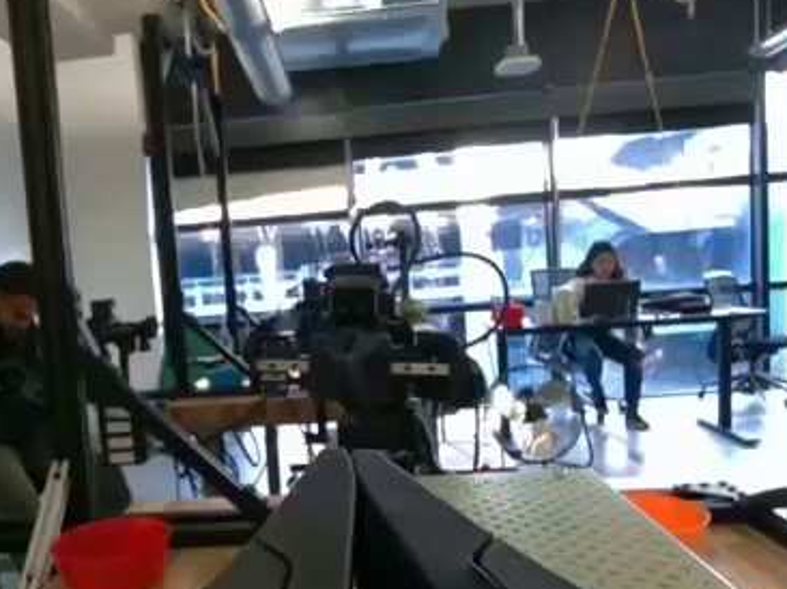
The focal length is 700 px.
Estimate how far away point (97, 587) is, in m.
0.660
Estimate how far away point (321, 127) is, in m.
4.526
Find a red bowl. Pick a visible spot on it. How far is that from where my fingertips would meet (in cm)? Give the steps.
Where the fingertips would meet: pixel (364, 489), depth ≈ 10.9 cm
Red bowl: pixel (117, 566), depth ≈ 65.9 cm
Ahead = object depth - fingertip depth = 65.9 - 10.9 = 55.0 cm
Right of the fingertips ≈ -17.9 cm
Down from the fingertips ≈ 16.7 cm
Straight-line distance = √(ahead² + right² + down²) = √(55.0² + (-17.9)² + 16.7²) = 60.2 cm
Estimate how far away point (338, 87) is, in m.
4.496
